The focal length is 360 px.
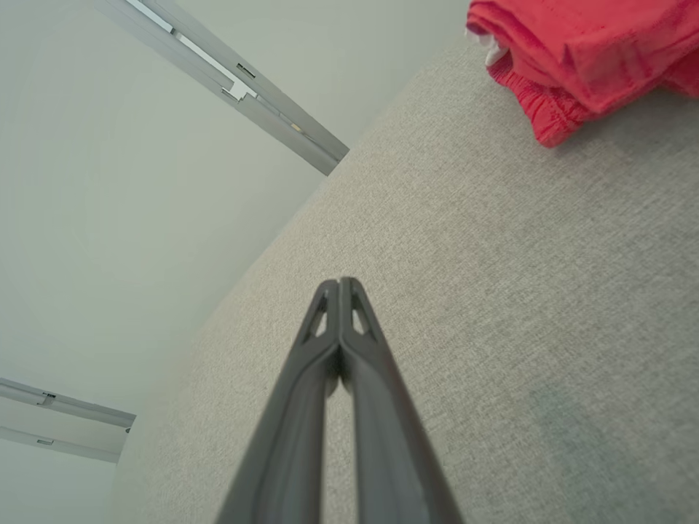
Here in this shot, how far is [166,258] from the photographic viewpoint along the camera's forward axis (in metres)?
0.765

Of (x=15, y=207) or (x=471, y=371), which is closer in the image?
(x=471, y=371)

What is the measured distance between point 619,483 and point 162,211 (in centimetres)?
77.1

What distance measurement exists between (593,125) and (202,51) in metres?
0.604

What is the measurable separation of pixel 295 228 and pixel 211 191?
1.279ft

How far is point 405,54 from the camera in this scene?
0.650 meters

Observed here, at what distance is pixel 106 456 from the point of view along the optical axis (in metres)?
0.981

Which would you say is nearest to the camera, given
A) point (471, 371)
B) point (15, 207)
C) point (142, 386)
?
point (471, 371)

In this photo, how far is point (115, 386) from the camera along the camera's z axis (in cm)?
93.6

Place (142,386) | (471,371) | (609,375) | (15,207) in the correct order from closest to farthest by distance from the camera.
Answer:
(609,375) < (471,371) < (15,207) < (142,386)

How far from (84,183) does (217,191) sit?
24.3cm

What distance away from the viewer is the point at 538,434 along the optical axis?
0.462 feet

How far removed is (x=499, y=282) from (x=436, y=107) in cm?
18.4

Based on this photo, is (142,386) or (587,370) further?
(142,386)

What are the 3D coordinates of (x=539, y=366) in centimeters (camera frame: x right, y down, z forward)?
(7.8, 4.3, 15.0)

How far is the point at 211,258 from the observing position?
0.794 metres

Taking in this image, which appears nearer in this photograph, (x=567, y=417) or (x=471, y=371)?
(x=567, y=417)

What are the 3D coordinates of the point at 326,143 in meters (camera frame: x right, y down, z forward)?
(-0.045, -0.238, 0.718)

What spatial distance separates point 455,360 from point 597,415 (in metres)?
0.059

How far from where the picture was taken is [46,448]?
91.0 cm

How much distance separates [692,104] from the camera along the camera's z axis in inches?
5.96

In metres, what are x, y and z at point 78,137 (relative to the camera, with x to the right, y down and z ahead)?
(-0.474, -0.219, 0.588)

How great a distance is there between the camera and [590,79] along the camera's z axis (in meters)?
0.131
